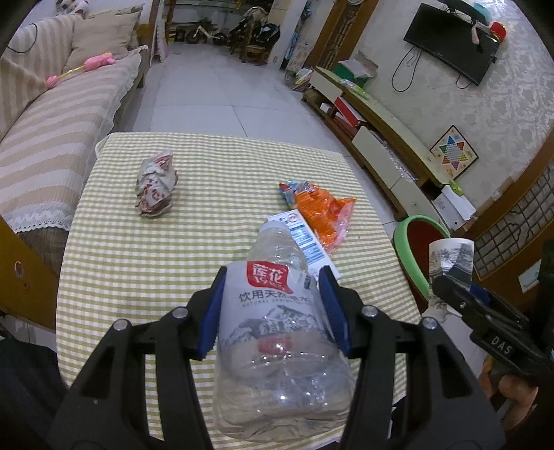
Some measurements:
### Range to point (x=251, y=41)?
Roughly 211.6cm.

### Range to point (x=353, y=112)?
Roughly 136.0cm.

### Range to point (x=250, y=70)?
Roughly 218.7cm.

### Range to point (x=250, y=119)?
Roughly 136.9cm.

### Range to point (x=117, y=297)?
Roughly 17.5cm.

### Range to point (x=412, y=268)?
Roughly 31.5cm.

